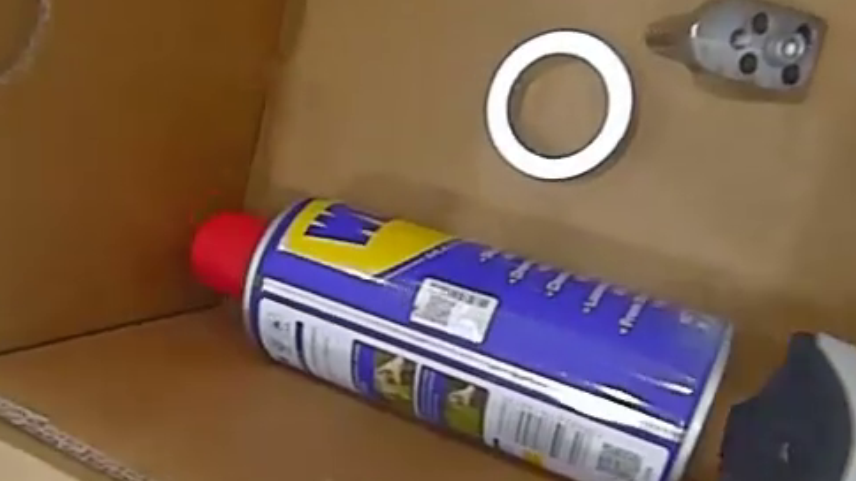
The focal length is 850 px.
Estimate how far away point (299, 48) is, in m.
0.35
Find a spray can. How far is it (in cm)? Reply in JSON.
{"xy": [575, 375], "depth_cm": 25.4}
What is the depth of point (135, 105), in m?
0.30
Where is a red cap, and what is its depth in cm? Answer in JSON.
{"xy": [221, 253], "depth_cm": 32.3}
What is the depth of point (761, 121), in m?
0.27
